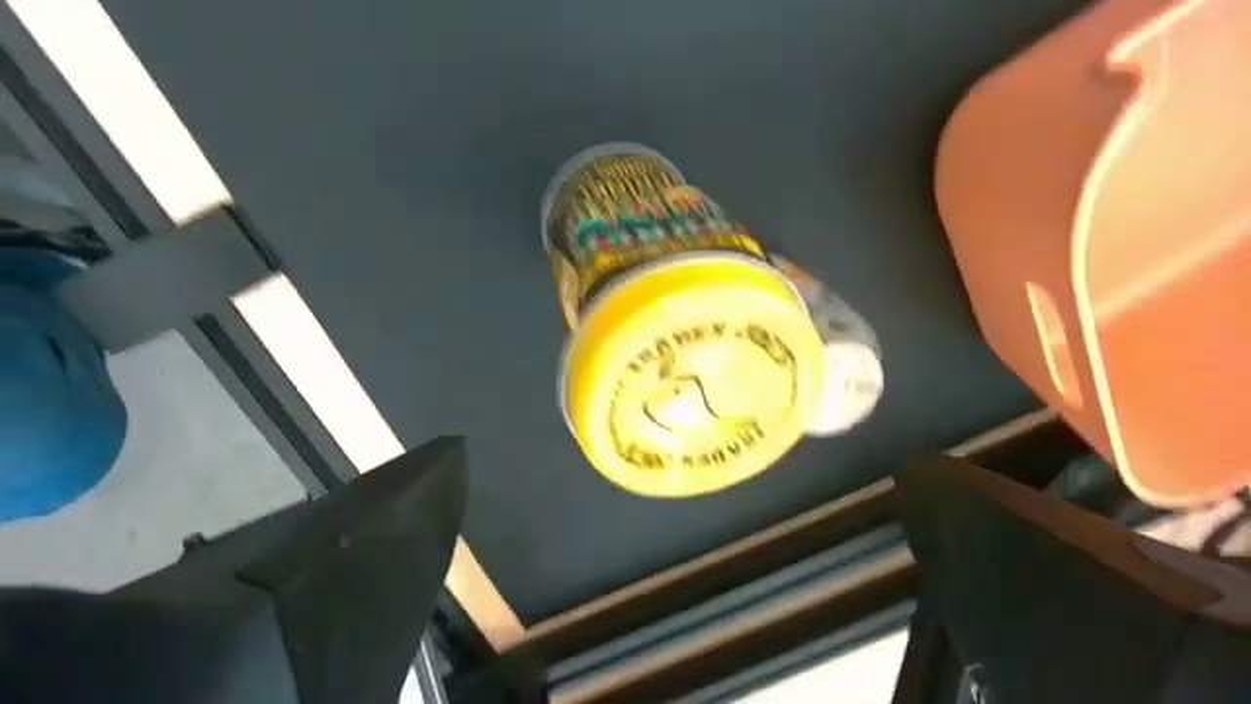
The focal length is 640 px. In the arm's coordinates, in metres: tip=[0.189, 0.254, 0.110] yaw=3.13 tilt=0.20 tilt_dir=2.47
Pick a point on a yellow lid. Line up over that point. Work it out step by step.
Yellow lid: pixel (687, 382)
Going straight down, the gripper lands at: (673, 424)
Error right in the image ≈ 0.002 m
Error up in the image ≈ 0.009 m
Image right, in the arm's axes = (cos(yaw), sin(yaw)) = (cos(3.13), sin(3.13)) = (-1.000, 0.012)
Image up, in the arm's axes = (-sin(yaw), cos(yaw)) = (-0.012, -1.000)
Move = error right × image right + error up × image up = 0.002 × (-1.000, 0.012) + 0.009 × (-0.012, -1.000) = (-0.002, -0.009) m
Goal = tip + move = (0.189, 0.254) + (-0.002, -0.009) = (0.187, 0.245) m
Distance to move = √((-0.002)² + (-0.009)²) = 0.009 m
Lined up to begin with (within 0.02 m)? 0.009 < 0.02, so yes
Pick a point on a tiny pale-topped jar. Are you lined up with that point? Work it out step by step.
Tiny pale-topped jar: pixel (845, 382)
Going straight down, the gripper lands at: (673, 424)
Error right in the image ≈ 0.061 m
Error up in the image ≈ -0.022 m (as if seen from straight overhead; perspective puts the point's pixel above the landing spot)
Image right, in the arm's axes = (cos(yaw), sin(yaw)) = (cos(3.13), sin(3.13)) = (-1.000, 0.012)
Image up, in the arm's axes = (-sin(yaw), cos(yaw)) = (-0.012, -1.000)
Move = error right × image right + error up × image up = 0.061 × (-1.000, 0.012) + (-0.022) × (-0.012, -1.000) = (-0.061, 0.023) m
Goal = tip + move = (0.189, 0.254) + (-0.061, 0.023) = (0.128, 0.277) m
Distance to move = √((-0.061)² + 0.023²) = 0.065 m
Lined up (within 0.02 m)? 0.065 ≥ 0.02, so no
